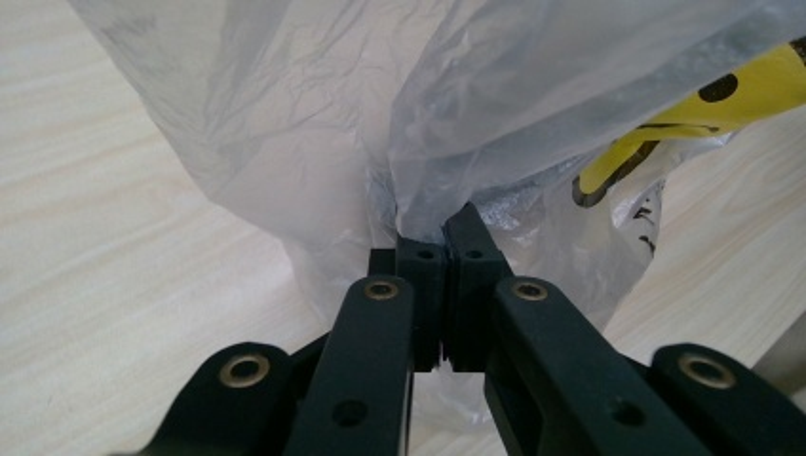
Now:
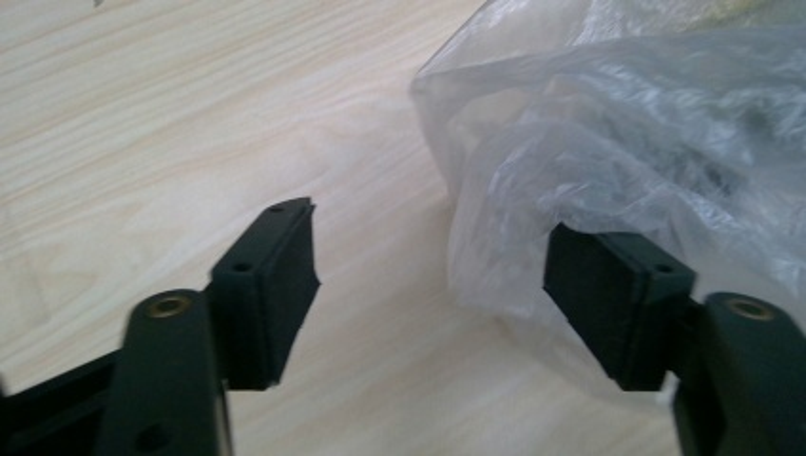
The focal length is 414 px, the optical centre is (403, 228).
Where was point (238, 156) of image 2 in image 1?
[87, 205]
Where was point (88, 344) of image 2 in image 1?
out of view
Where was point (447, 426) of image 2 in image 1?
hidden
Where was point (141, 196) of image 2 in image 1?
out of view
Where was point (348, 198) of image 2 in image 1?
[187, 237]
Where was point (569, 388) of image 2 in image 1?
hidden
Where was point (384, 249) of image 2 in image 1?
[215, 279]
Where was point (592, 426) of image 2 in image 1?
hidden
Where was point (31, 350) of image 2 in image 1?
out of view
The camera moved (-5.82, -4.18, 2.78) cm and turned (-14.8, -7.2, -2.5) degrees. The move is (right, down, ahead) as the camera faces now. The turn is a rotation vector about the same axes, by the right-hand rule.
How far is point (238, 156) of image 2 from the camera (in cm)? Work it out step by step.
Match in image 1: (87, 205)
Lens distortion: small
Corrected for the turn = (87, 205) rotated by (14.8, 7.2, 2.5) degrees = (153, 88)
Shift in x = 153 - 238 = -85 px
Pixels from centre = 153 - 403 = -250 px
Depth = (focal length × move right - pixels from centre × move ahead) / shift = (414 × (-5.82) - (-250) × 2.78) / (-85) = (-2409.48 - (-695)) / (-85) = -1714.48 / (-85) = 20.2 cm
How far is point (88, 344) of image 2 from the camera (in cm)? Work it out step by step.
Match in image 1: out of view, so can't triangulate
Estimated depth ≈ 17.4 cm
